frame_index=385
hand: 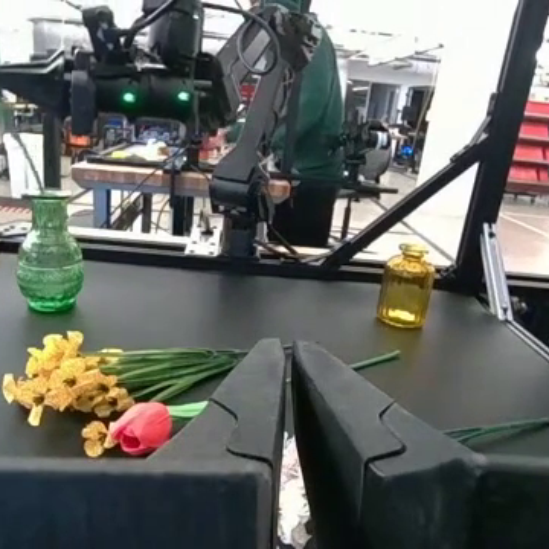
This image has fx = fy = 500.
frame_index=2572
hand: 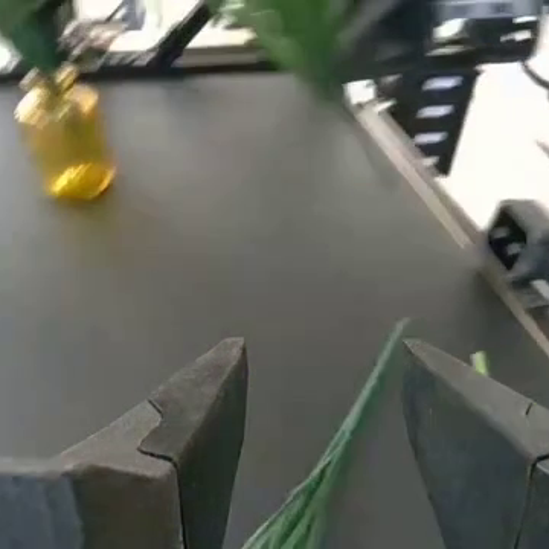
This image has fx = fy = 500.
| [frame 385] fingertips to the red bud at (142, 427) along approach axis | 19.4 centimeters |
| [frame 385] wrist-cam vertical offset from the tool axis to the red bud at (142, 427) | down: 16.1 centimeters |
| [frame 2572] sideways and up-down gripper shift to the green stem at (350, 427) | right: 2.7 centimeters and down: 11.7 centimeters |
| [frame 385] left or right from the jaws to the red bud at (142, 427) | left |
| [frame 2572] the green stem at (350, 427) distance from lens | 27.7 centimeters |
